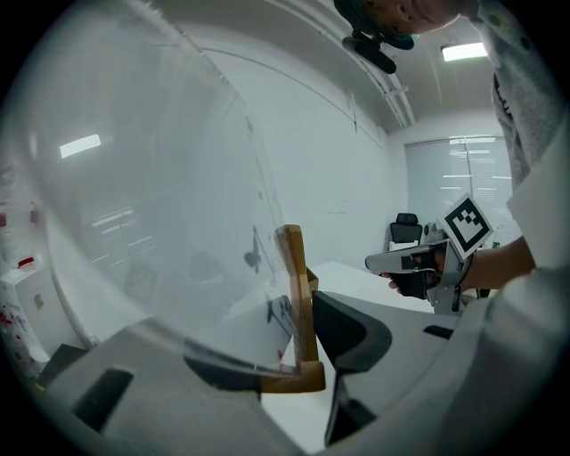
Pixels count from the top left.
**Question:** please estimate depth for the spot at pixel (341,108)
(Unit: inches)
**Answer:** 41.4

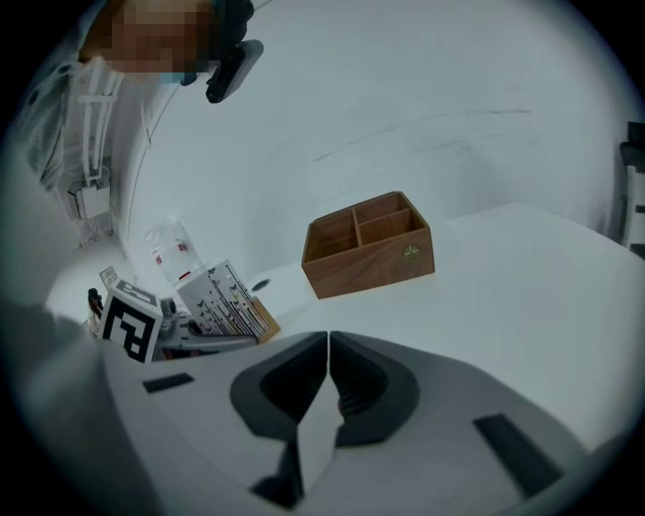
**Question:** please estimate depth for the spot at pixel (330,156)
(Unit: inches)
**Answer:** 19.1

